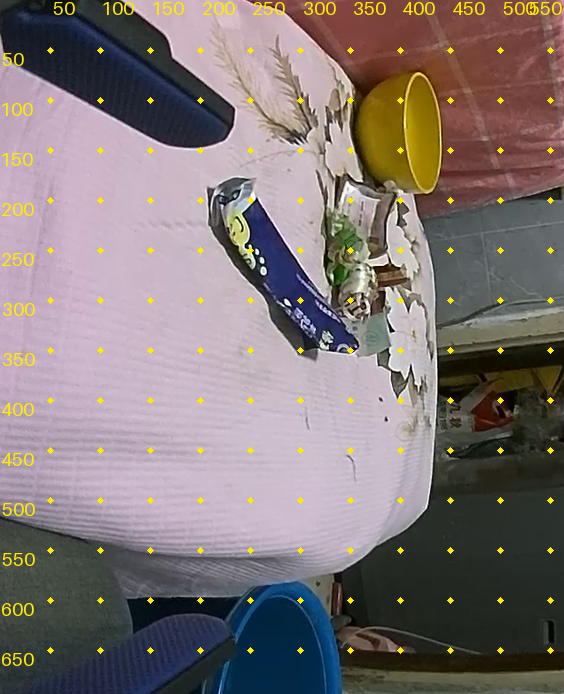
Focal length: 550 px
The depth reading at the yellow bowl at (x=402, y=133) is 50.3cm.
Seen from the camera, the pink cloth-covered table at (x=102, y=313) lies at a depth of 23.3cm.
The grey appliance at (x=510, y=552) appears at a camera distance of 119.4cm.
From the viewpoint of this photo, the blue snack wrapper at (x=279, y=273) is 34.7cm away.
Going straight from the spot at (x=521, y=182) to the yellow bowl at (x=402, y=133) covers 37.6cm.
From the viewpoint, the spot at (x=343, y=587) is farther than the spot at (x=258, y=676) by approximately 86.5cm.
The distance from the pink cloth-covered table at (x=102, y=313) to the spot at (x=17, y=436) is 6.6cm.
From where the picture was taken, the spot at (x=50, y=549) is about 22.0cm away.
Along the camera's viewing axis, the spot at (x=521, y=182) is 77.3cm out.
